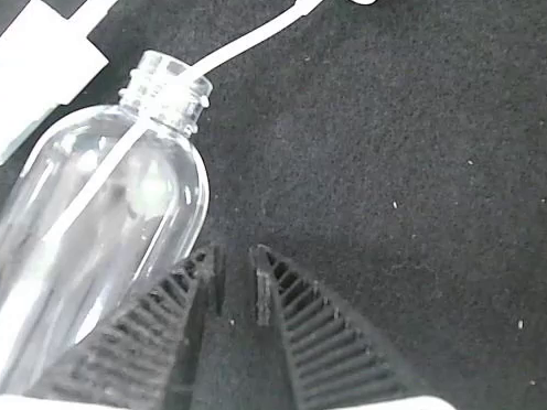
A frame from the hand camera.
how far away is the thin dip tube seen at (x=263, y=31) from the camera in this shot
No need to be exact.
About 14 centimetres.
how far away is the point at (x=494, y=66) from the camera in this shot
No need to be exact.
About 13 centimetres.
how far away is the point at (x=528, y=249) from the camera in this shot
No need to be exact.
About 13 centimetres.
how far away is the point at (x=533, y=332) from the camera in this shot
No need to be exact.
About 13 centimetres.
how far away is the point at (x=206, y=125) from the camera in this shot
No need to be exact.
About 14 centimetres.
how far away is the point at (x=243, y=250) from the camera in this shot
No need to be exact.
About 14 centimetres.
